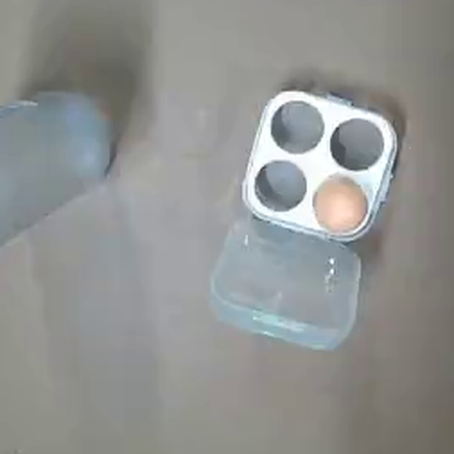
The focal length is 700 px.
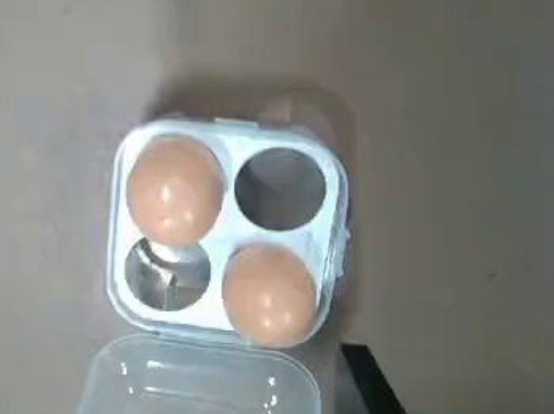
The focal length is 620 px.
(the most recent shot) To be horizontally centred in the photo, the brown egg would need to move right.
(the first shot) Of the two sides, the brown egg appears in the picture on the right.
